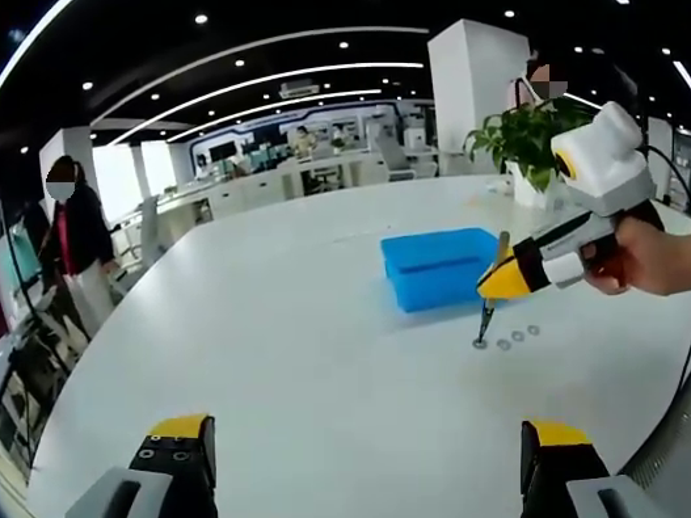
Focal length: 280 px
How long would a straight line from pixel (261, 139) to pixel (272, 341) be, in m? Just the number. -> 5.294
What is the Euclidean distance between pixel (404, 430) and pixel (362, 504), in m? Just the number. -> 0.071
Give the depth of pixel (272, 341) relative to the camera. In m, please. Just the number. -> 0.315
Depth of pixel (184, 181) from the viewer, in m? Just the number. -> 4.962
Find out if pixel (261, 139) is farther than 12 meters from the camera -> no
